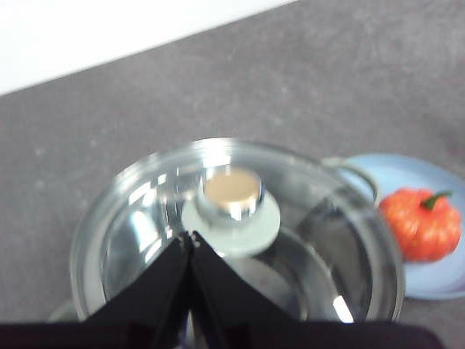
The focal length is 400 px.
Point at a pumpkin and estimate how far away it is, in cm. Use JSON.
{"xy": [421, 222], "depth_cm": 40.8}
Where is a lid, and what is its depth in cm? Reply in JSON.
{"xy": [139, 224], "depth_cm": 36.1}
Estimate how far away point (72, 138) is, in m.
0.631
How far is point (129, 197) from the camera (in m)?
0.356
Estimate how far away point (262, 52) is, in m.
0.786
